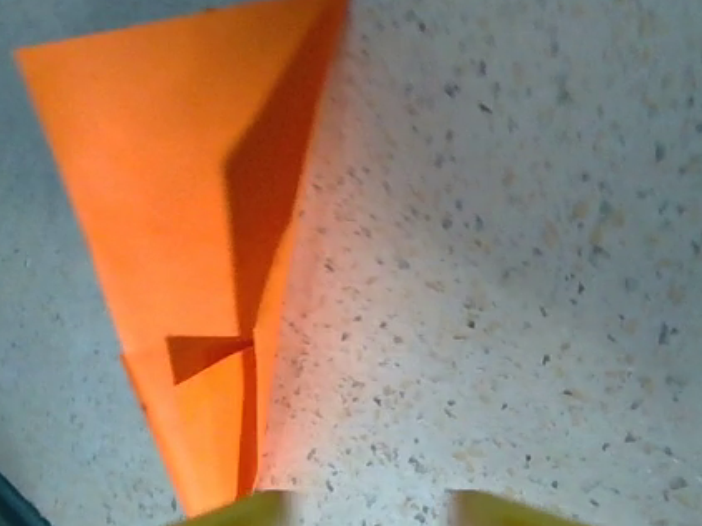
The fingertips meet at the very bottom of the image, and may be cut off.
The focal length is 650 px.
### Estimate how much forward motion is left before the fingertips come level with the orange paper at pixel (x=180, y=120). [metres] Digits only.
0.123

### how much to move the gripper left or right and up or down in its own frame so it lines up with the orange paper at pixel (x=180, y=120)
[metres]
left by 0.055 / up by 0.030

